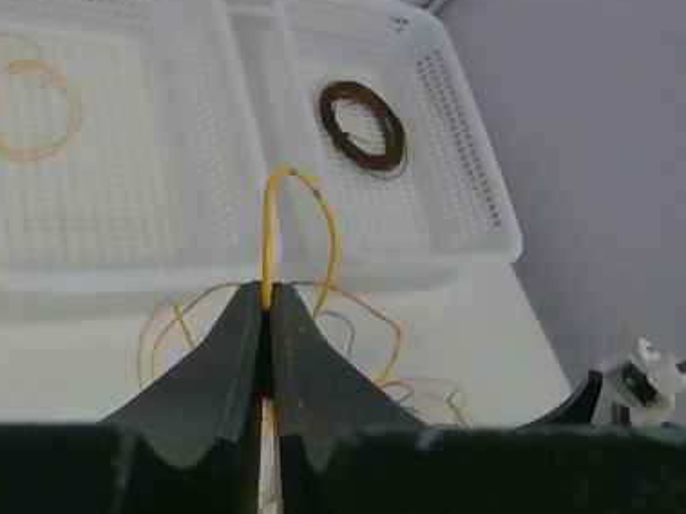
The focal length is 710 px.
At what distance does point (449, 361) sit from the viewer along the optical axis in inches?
32.82

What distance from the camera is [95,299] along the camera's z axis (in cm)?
61.1

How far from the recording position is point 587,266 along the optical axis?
96.2 cm

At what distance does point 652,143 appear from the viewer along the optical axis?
0.873 meters

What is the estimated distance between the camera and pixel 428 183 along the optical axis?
0.907m

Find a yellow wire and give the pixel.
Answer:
(268, 227)

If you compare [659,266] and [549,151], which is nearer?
[659,266]

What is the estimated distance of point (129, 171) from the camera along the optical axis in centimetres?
67.4

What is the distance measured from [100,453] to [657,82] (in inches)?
36.60

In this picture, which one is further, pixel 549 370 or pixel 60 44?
pixel 549 370

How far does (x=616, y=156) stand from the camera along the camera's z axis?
90.6 centimetres

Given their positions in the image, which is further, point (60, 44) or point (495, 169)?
point (495, 169)

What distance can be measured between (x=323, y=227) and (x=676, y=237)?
43.0 cm

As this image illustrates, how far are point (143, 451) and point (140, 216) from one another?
655 millimetres

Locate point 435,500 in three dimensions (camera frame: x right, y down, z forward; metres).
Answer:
(0.004, 0.011, 0.033)

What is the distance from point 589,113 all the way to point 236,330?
894 millimetres

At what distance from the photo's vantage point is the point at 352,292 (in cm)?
78.6

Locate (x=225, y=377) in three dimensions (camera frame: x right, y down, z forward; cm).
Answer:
(-1.5, 1.6, 9.2)
